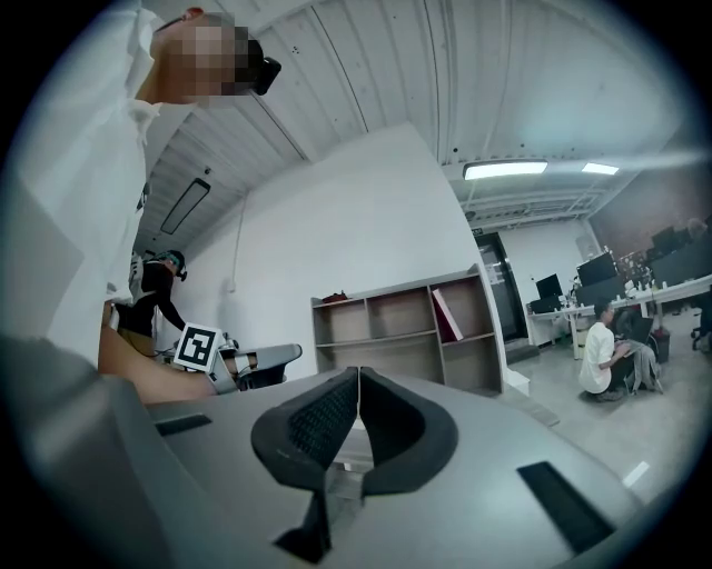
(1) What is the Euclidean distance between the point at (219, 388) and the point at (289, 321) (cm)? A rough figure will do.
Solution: Just about 99 cm.
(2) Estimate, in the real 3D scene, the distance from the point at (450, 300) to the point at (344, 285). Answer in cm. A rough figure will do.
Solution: My estimate is 62 cm.
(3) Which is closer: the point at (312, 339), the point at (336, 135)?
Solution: The point at (312, 339) is nearer the lens.
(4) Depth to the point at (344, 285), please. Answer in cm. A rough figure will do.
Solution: It's roughly 104 cm from the lens.
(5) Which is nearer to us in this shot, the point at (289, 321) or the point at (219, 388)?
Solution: The point at (219, 388) is closer.
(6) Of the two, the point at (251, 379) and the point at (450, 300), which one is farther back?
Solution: The point at (450, 300), by depth.
